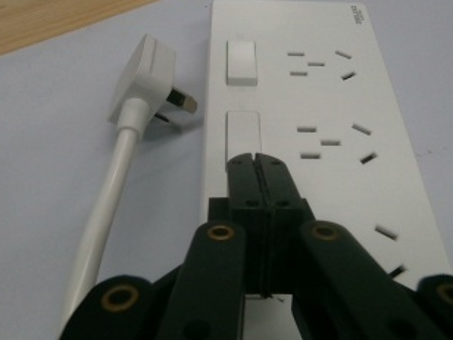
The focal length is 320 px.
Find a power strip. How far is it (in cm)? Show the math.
Pixel: (303, 106)
Endpoints: (206, 138), (410, 146)
Size in the image = sqrt((410 - 206)^2 + (146 - 138)^2) = 204 px
Physical size ≈ 8.4 cm
Depth = focal length * physical size / size in the image = 320 * 8.4 / 204 = 13.2 cm
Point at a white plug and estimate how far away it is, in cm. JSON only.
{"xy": [146, 90], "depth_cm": 13.1}
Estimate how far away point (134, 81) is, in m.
0.13
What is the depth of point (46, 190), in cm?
14.5
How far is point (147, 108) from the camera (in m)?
0.13
